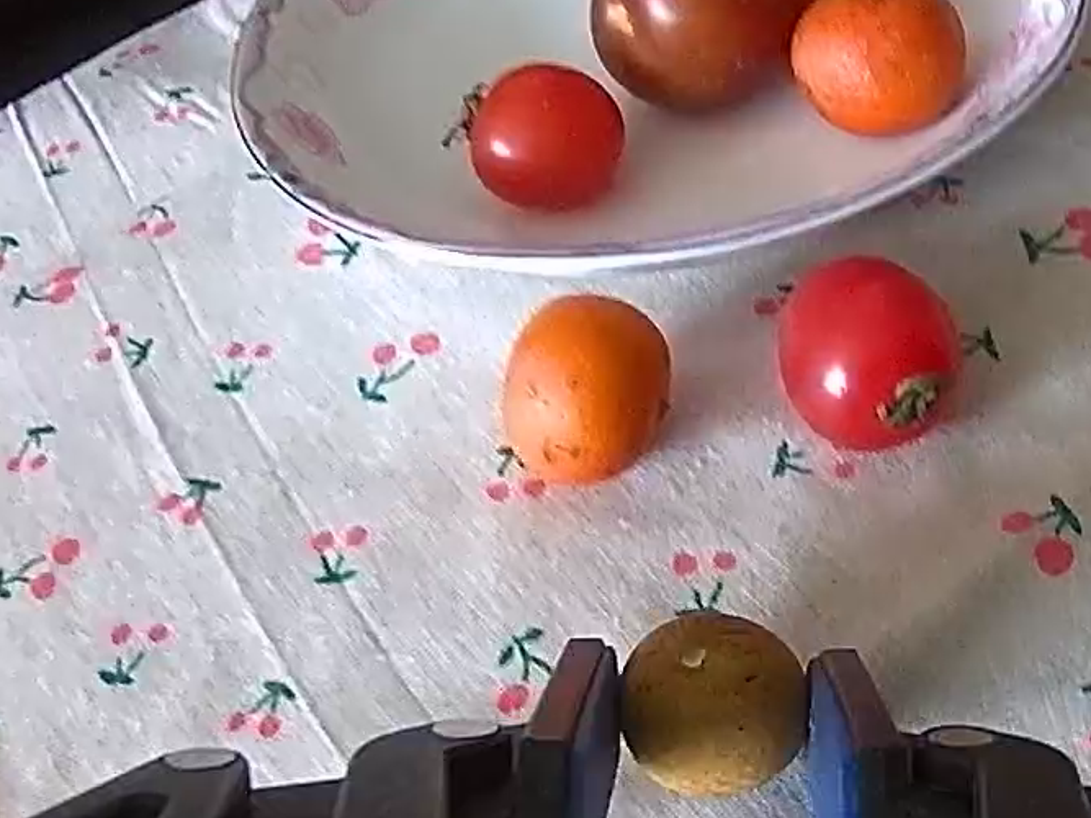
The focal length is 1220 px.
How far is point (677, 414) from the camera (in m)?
0.207
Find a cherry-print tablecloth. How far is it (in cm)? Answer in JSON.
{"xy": [53, 403], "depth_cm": 22.1}
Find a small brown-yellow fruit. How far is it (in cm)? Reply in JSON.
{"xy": [715, 705], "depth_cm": 14.2}
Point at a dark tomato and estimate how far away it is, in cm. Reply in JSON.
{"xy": [694, 13], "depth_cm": 22.4}
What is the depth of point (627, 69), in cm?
23.4
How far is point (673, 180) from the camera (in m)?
0.235
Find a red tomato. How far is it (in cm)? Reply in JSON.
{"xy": [547, 136], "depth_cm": 21.9}
